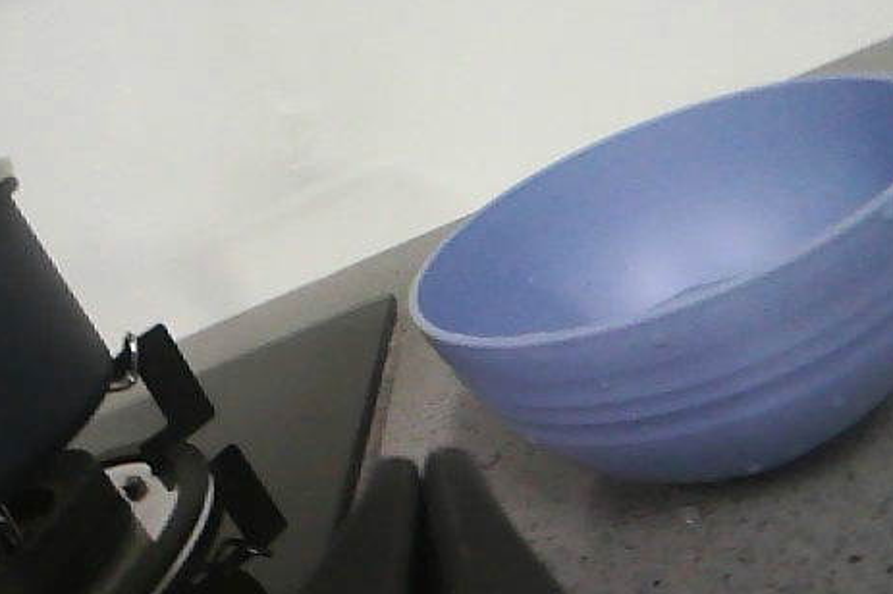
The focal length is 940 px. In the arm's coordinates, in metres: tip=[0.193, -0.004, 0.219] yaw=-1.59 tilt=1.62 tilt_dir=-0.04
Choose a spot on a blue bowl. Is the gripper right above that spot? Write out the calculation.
Blue bowl: at (735, 203)
Going straight down, the gripper lands: below the image
Gap right in the image ≈ 0.090 m
Gap up in the image ≈ 0.210 m
Image right, in the arm's axes = (cos(yaw), sin(yaw)) = (cos(-1.59), sin(-1.59)) = (-0.019, -1.000)
Image up, in the arm's axes = (-sin(yaw), cos(yaw)) = (1.000, -0.019)
Move = gap right * image right + gap up * image up = 0.090 * (-0.019, -1.000) + 0.210 * (1.000, -0.019) = (0.208, -0.094) m
Target = tip + move = (0.193, -0.004) + (0.208, -0.094) = (0.401, -0.098) m
Distance to move = sqrt(0.208^2 + (-0.094)^2) = 0.228 m
Lined up (within 0.02 m)? 0.228 >= 0.02, so no
